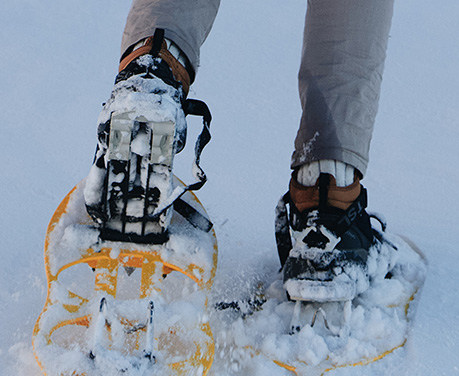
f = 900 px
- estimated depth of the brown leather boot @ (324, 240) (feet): 4
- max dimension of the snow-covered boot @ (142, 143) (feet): 1
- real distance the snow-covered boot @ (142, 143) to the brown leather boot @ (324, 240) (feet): 1
